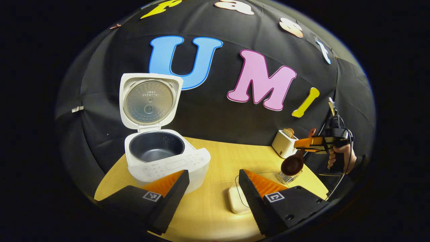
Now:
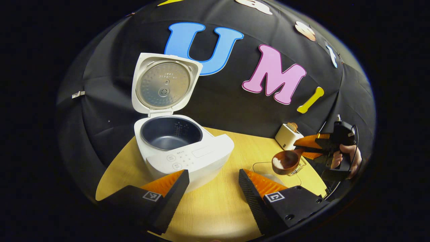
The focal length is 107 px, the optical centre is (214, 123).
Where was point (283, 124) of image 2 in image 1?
[279, 131]
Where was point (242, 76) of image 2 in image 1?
[226, 86]
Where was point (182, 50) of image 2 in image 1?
[164, 65]
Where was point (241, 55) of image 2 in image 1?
[222, 64]
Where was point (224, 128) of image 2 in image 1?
[216, 139]
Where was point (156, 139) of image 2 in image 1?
[146, 152]
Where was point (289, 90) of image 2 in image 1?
[279, 95]
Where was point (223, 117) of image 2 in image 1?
[213, 128]
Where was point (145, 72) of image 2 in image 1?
[129, 92]
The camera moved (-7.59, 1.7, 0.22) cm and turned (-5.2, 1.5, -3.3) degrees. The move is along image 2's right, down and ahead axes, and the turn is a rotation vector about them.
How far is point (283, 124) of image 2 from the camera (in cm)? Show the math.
Same point in image 1: (279, 131)
Lens distortion: too large to triangulate
Depth ≈ 68.3 cm
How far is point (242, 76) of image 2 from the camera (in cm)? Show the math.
Same point in image 1: (226, 86)
Lens distortion: too large to triangulate
Depth ≈ 44.7 cm
